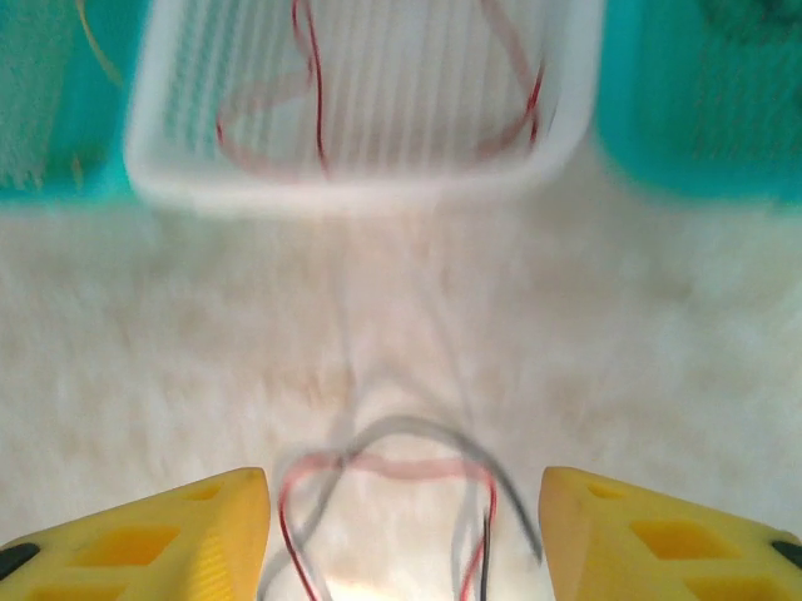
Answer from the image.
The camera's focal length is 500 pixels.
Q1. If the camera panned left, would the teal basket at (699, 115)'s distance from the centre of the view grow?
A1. Yes

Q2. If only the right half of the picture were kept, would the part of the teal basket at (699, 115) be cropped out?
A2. No

